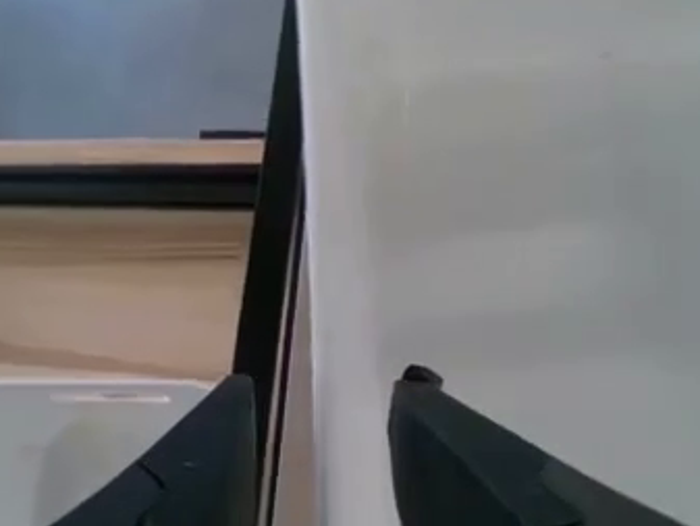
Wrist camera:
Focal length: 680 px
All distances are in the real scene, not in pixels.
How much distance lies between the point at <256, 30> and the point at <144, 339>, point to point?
130.7cm
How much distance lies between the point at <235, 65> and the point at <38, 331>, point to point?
123.6cm
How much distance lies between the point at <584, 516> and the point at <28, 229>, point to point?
39.2cm
